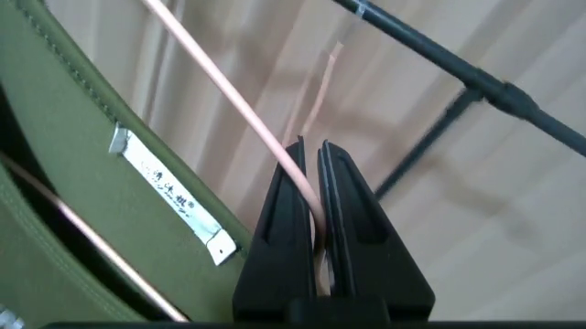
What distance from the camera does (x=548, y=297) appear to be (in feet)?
2.61

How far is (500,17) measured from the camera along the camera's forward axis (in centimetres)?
49.1

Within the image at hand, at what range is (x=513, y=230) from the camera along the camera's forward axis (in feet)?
2.38

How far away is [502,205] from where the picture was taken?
699 millimetres

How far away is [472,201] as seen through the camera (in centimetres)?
71.3

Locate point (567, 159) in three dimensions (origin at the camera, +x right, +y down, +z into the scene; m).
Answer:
(0.575, -0.014, 0.603)

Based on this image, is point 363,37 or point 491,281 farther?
point 491,281

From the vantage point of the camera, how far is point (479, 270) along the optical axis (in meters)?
0.82

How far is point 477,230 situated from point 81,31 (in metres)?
1.10

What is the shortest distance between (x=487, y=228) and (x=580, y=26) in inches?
18.65

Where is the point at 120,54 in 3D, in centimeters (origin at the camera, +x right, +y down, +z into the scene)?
(-41.5, -27.3, 70.9)

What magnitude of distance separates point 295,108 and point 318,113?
0.05 metres

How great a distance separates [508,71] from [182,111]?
0.72 metres

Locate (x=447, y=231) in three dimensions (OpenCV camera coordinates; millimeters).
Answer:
(418, 175, 782)

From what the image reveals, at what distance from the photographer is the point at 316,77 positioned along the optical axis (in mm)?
631

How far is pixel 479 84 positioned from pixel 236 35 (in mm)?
470

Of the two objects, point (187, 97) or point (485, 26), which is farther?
point (187, 97)

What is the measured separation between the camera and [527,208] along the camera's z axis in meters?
0.69

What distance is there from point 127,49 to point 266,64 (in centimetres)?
34.7

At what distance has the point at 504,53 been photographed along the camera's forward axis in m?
0.52
